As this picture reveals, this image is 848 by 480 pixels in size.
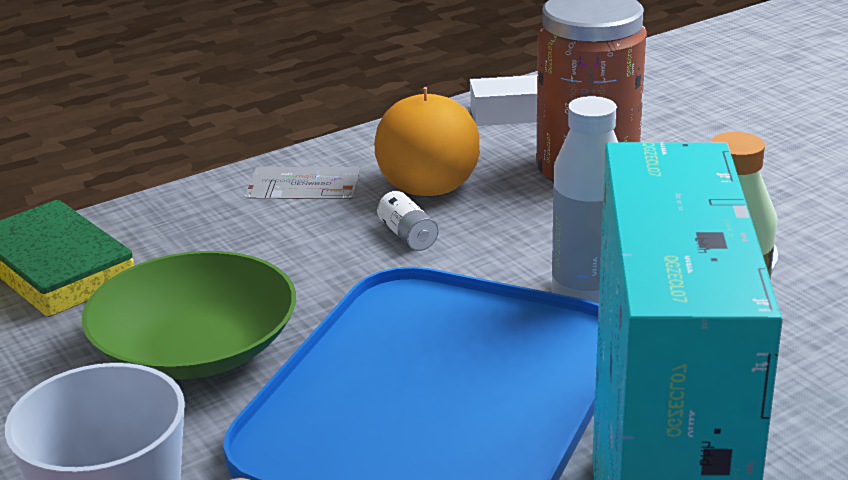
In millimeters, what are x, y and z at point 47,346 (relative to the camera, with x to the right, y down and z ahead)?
(-248, 70, 882)

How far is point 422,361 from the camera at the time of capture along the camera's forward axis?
0.849 meters

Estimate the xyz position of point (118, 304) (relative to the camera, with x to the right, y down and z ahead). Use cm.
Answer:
(-20.3, 4.3, 88.7)

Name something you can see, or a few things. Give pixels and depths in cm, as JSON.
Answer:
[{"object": "bottle", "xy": [581, 198], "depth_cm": 86.0}, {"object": "bowl", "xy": [190, 312], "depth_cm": 90.5}]

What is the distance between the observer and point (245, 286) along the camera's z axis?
2.977 feet

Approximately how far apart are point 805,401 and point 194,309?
15.81 inches

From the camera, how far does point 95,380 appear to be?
0.717m

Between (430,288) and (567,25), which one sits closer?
(430,288)

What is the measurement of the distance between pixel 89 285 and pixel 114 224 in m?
0.110

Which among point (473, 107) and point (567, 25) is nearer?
point (567, 25)

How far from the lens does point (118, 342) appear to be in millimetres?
863

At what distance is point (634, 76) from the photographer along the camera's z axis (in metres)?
1.008

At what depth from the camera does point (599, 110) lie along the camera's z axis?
2.774 feet

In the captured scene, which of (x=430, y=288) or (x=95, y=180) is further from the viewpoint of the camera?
(x=95, y=180)

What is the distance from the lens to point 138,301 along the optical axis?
897 millimetres

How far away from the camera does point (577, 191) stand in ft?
2.816

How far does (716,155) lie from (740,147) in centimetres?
11.8

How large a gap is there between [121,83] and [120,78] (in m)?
0.034
